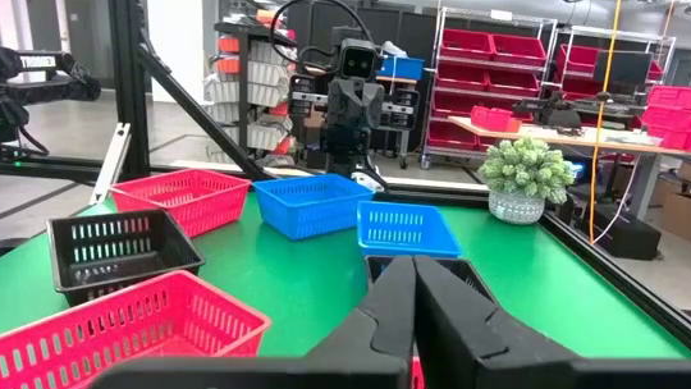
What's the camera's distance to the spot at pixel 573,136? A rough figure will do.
That's 257 centimeters.
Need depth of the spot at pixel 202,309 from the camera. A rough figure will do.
About 34 centimeters from the camera.
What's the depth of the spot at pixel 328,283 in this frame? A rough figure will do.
47 centimeters, roughly.
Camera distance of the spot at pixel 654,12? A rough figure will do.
About 465 centimeters from the camera.
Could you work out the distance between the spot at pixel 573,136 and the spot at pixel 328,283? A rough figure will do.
~262 centimeters
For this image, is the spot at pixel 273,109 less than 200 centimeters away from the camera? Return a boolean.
false
